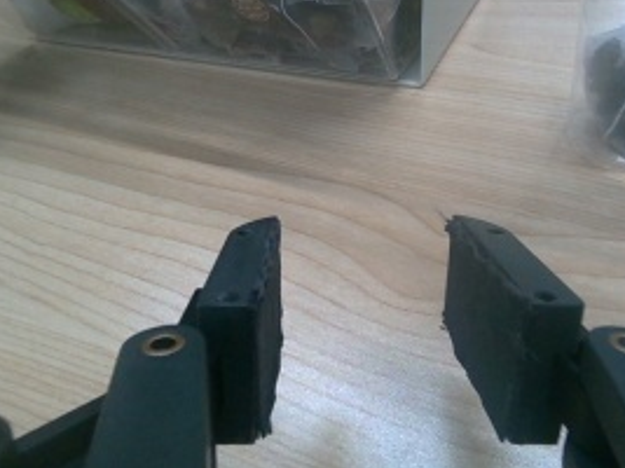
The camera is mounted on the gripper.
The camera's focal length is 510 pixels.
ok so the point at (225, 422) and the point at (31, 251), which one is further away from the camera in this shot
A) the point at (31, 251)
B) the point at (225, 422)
A)
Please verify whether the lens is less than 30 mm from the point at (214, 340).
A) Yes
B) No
B)
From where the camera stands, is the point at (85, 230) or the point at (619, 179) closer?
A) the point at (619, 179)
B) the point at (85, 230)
A)
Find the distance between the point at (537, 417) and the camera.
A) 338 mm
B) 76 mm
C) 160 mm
B)
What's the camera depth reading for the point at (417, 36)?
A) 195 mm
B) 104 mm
A)
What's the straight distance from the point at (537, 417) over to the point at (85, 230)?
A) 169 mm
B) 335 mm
A)
